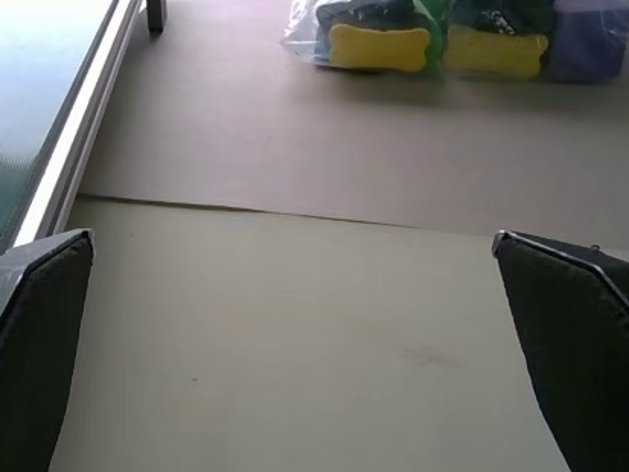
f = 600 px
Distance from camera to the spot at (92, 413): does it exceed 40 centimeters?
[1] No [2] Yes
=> 1
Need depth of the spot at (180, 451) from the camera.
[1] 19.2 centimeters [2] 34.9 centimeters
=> 1
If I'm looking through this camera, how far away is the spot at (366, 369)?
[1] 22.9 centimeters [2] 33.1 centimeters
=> 1
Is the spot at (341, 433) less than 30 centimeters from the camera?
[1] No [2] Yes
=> 2
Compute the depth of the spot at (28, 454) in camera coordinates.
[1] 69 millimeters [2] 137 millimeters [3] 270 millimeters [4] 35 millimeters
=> 1
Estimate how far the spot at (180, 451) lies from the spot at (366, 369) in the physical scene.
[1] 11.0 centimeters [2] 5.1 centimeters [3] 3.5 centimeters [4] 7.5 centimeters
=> 4
